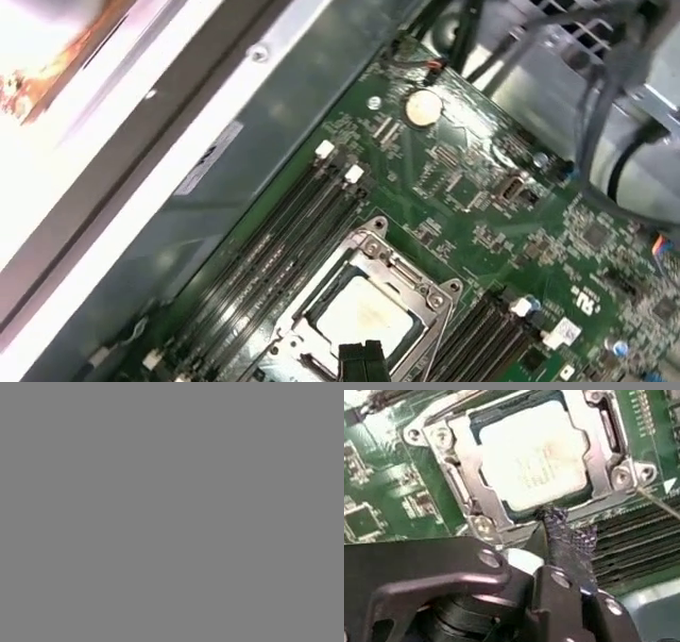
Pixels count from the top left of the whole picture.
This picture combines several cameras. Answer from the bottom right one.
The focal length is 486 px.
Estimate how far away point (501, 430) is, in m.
0.209
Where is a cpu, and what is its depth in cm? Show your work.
Pixel: (529, 456)
Endpoints: (485, 476), (584, 437)
Apparent span = √((584 - 485)² + (476 - 437)²) = 106 px
True span ≈ 4.8 cm
Depth = focal length · true span / apparent span = 486 · 4.8 / 106 = 22.0 cm
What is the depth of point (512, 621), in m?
0.114
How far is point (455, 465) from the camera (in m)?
0.220
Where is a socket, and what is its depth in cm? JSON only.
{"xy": [448, 461], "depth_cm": 22.0}
